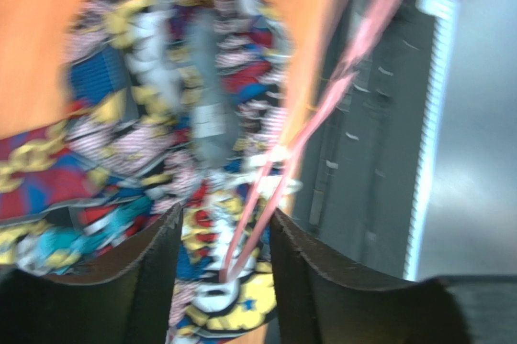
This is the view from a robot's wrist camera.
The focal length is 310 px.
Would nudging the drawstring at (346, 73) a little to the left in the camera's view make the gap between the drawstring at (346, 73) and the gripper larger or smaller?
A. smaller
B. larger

A.

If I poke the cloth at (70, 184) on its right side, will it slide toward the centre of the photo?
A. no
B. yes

A.

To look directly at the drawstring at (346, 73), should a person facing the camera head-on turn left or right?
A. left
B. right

A.

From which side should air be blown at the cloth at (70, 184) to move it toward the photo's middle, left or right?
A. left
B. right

A.

